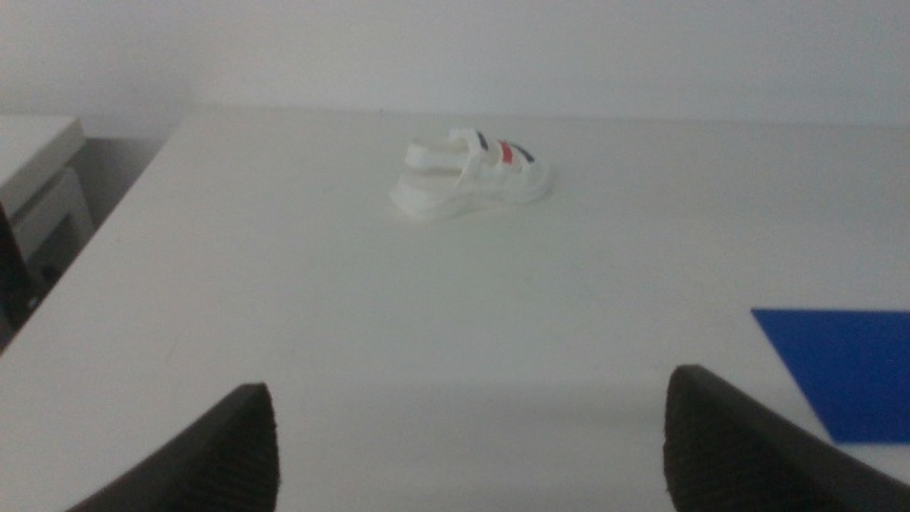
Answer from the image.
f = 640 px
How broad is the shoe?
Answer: 5.8 cm
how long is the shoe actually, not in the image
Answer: 10.5 cm
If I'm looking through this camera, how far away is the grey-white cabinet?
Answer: 53.6 cm
